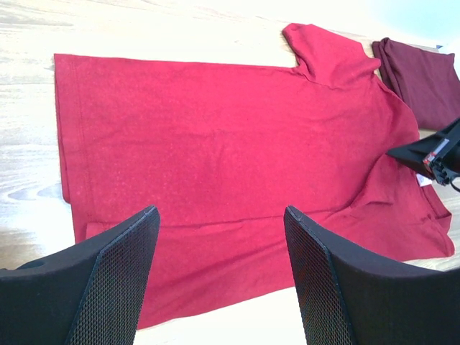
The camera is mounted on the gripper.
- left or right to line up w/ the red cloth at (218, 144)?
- left
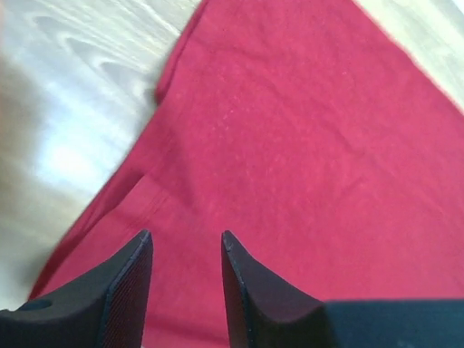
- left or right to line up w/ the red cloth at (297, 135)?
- right
